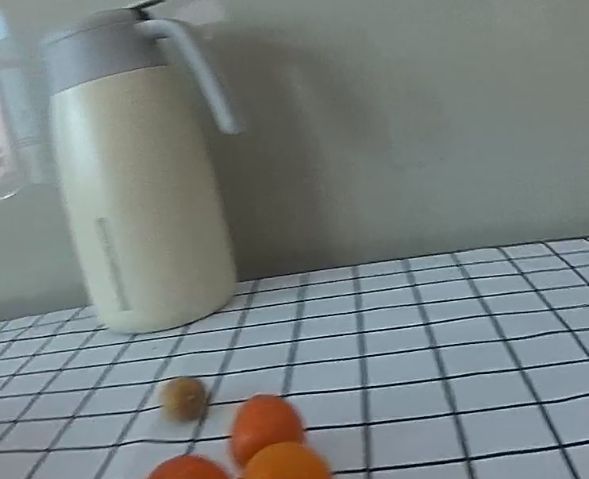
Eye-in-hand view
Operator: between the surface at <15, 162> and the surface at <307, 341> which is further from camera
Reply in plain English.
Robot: The surface at <15, 162> is the more distant one.
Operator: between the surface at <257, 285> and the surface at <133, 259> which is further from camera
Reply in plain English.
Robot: The surface at <257, 285> is the more distant one.
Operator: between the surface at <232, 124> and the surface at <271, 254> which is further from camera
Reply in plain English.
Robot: The surface at <271, 254> is the more distant one.
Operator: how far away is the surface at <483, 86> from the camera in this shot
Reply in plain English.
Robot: Close to 21.3 inches.
